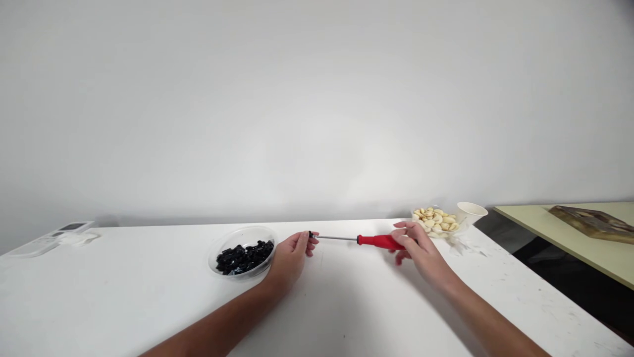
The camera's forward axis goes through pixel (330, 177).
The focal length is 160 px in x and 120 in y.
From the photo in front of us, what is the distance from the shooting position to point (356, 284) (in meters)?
0.31

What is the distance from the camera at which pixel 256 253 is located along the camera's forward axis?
341 mm

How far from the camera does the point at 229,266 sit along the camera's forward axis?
0.32 meters

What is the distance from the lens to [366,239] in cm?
32.6

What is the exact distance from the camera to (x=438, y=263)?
255mm

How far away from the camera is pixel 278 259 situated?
302 mm

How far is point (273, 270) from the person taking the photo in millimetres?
287

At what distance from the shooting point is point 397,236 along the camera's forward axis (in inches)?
11.23

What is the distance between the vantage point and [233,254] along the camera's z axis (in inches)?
13.23

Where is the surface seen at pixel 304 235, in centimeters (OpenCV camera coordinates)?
(-6.0, 17.8, 35.8)
